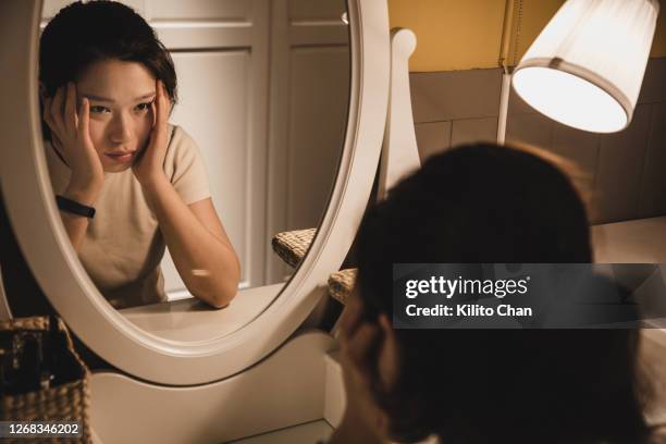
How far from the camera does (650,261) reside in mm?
1150

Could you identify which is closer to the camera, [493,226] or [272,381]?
[493,226]

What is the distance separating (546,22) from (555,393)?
2.53 feet

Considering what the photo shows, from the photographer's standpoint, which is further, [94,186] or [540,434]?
[94,186]

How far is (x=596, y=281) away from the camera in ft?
2.14

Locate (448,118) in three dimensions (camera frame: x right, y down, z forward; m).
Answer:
(0.16, -0.14, 1.03)

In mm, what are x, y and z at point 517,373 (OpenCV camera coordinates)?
(122, 100, 500)

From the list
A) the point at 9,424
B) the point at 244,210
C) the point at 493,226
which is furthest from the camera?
the point at 244,210

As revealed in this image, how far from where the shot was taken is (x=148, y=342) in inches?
32.0

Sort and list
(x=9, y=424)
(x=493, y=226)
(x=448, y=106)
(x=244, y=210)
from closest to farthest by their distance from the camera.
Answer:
1. (x=493, y=226)
2. (x=9, y=424)
3. (x=244, y=210)
4. (x=448, y=106)

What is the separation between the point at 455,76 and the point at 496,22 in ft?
0.39

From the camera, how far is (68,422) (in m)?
0.70

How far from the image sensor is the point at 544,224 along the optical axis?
47 cm

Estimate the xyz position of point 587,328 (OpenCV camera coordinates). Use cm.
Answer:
(18, 7, 54)

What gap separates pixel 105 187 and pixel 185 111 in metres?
0.11

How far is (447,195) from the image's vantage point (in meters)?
0.47

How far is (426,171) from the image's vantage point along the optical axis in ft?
1.59

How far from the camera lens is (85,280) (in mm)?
755

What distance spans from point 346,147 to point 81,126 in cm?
31

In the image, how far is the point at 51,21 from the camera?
69cm

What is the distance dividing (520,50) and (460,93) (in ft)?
0.45

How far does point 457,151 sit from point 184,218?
0.40m

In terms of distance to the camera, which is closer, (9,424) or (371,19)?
(9,424)
